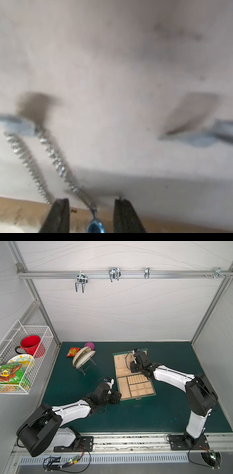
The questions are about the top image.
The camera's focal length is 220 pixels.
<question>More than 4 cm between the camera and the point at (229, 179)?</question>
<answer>yes</answer>
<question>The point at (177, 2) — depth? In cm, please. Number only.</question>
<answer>4.0</answer>
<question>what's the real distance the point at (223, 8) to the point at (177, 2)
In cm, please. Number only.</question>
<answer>0.8</answer>
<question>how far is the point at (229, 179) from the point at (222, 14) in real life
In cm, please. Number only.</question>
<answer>6.0</answer>
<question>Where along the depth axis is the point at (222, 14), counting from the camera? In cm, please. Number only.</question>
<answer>4.1</answer>
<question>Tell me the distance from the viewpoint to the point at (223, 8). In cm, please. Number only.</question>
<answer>4.1</answer>
